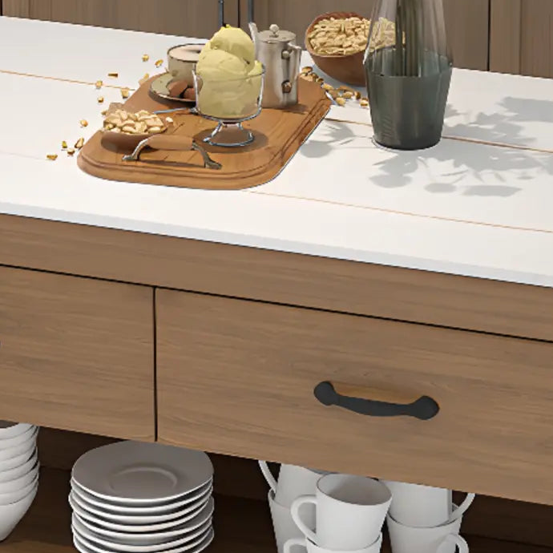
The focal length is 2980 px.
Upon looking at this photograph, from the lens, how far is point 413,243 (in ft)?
11.5

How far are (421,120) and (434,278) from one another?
1.63ft

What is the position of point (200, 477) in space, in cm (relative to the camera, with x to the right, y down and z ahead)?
(-11, 28, 420)

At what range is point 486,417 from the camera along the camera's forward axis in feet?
11.5

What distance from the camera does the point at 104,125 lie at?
3.89m

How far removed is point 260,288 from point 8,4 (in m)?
3.04

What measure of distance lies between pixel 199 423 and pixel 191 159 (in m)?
0.36

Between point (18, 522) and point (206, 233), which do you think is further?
point (18, 522)

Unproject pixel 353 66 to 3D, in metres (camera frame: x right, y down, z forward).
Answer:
(0.11, -0.30, 4.28)

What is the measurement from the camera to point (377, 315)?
3526mm

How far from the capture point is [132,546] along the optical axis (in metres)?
4.03

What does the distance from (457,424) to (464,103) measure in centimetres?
79

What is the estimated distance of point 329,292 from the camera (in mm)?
3538

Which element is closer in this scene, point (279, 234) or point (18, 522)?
point (279, 234)

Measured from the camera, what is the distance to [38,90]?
14.0 ft

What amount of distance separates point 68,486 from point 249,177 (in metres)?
0.83

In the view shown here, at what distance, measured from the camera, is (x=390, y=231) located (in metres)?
3.57

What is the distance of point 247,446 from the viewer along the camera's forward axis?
146 inches

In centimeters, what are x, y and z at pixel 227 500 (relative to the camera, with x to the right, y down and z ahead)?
(-7, 33, 439)

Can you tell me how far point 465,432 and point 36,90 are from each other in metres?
1.03
